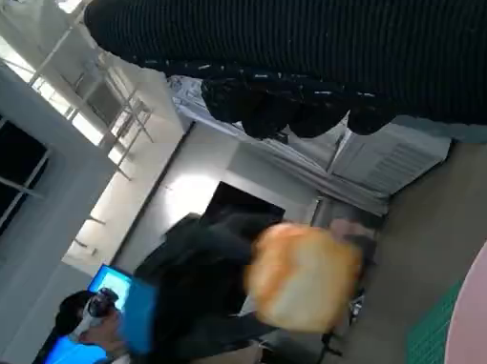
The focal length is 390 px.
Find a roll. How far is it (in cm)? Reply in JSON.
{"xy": [303, 273], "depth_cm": 17.3}
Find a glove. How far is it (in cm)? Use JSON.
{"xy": [362, 31], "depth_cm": 7.7}
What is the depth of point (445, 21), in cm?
7.1
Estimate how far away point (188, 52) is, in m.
0.089
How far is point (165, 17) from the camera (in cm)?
8.7
